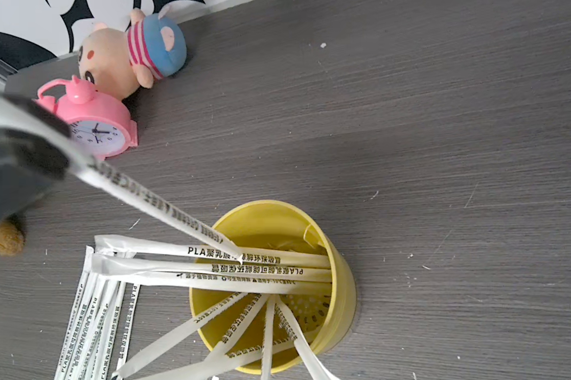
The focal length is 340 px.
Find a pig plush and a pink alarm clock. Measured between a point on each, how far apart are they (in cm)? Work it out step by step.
Pig plush: at (125, 59), depth ≈ 50.1 cm
Pink alarm clock: at (98, 117), depth ≈ 47.2 cm
Gap across the image ≈ 9.0 cm
Depth gap = 50.1 − 47.2 = 2.9 cm
Straight-line distance = √(gap across the image² + depth gap²) = √(9.0² + 2.9²) = 9.5 cm
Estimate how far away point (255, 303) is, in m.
0.290
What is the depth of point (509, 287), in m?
0.316
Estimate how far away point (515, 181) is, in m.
0.335
